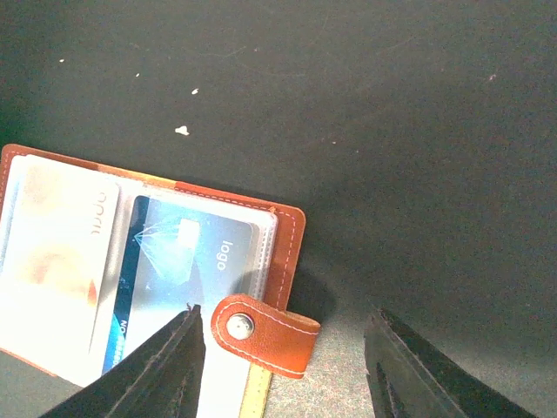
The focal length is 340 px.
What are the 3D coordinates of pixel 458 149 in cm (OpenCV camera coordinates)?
(6.6, -2.2, 12.1)

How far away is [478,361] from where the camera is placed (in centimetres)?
11.8

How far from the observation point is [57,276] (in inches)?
6.07

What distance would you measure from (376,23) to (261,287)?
111 millimetres

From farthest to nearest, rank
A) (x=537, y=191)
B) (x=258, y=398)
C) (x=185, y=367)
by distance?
(x=258, y=398)
(x=537, y=191)
(x=185, y=367)

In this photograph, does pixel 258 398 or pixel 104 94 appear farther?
pixel 104 94

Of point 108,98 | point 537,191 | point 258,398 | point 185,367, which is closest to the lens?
point 185,367

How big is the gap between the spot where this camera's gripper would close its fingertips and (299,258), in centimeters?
4.3

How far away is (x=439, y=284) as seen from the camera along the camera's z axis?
4.81 inches

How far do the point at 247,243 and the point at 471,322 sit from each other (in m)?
0.085

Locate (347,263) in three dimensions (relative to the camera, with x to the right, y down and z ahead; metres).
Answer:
(0.028, 0.020, 0.131)

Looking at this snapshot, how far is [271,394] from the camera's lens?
13.8 centimetres

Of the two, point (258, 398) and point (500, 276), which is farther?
point (258, 398)

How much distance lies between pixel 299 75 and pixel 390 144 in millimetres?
46

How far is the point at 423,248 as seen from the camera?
0.406 feet

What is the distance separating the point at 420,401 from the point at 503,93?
10.8cm

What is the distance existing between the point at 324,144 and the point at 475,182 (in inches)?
2.20

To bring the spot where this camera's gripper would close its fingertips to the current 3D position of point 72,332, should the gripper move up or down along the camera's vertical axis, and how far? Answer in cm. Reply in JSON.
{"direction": "down", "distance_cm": 2.2}

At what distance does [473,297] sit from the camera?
0.119 m

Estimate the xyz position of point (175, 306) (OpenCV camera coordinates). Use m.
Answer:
(-0.041, 0.039, 0.139)

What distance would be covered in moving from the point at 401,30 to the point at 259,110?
0.062 m

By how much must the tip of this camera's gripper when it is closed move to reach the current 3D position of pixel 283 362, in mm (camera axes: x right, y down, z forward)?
(0, 21, 26)

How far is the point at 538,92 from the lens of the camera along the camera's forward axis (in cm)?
11.5

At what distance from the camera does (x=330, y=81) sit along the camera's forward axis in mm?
134

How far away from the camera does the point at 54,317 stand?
15.5 centimetres

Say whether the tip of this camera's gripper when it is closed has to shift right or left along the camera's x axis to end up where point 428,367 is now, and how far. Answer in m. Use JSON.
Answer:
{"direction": "right", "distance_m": 0.025}

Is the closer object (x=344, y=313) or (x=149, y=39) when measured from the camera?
(x=344, y=313)
